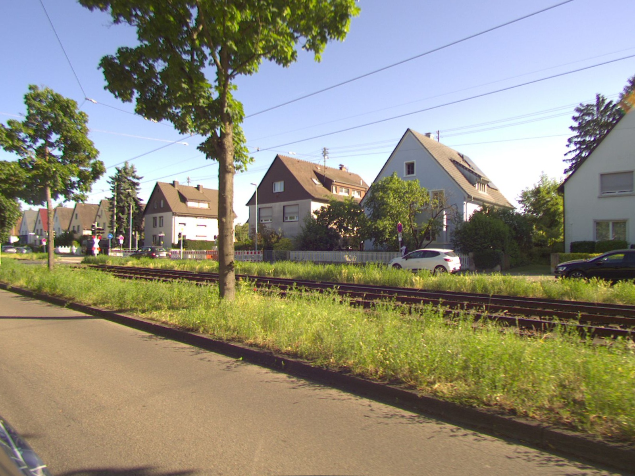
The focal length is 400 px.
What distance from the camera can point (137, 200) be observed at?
61534 mm

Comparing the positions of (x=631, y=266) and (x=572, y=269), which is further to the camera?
(x=572, y=269)

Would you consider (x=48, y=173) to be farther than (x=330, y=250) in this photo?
No

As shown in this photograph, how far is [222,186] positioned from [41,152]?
451 inches

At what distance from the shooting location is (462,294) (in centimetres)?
1228

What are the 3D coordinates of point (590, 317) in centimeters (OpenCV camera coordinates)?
(574, 162, 829)

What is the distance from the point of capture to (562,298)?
10763 millimetres

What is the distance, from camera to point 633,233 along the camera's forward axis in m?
23.4

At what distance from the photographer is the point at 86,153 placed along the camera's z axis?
15.2 metres

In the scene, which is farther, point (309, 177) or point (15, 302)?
point (309, 177)

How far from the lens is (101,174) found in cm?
1532

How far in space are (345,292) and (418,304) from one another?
3865 millimetres

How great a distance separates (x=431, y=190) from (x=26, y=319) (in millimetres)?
28620

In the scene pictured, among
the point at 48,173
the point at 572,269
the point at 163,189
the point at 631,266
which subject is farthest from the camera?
the point at 163,189

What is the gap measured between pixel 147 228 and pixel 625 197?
61225mm

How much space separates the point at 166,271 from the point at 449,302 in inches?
773

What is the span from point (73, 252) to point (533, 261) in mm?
70538

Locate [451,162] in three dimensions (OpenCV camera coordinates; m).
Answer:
(11.80, -6.39, 34.59)

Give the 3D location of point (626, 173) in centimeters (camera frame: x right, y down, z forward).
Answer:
(1866, -378, 2381)

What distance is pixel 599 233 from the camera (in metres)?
24.8

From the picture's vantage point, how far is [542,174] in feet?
141

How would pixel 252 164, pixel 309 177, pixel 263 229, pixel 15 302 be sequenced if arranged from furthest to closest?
pixel 309 177 → pixel 263 229 → pixel 15 302 → pixel 252 164

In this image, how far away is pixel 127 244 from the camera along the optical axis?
196ft
